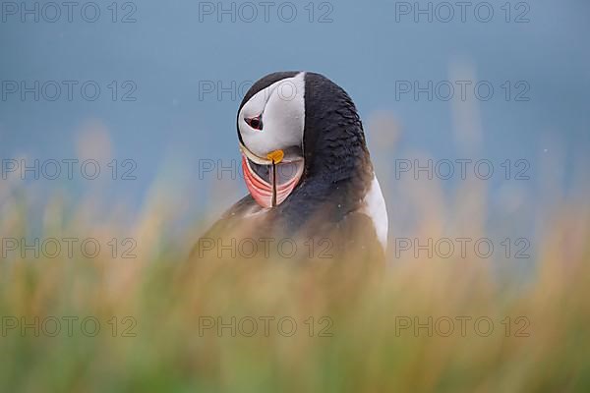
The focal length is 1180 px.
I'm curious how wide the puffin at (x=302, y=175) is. ~11.1 centimetres
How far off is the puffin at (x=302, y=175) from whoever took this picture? ~71.2 centimetres
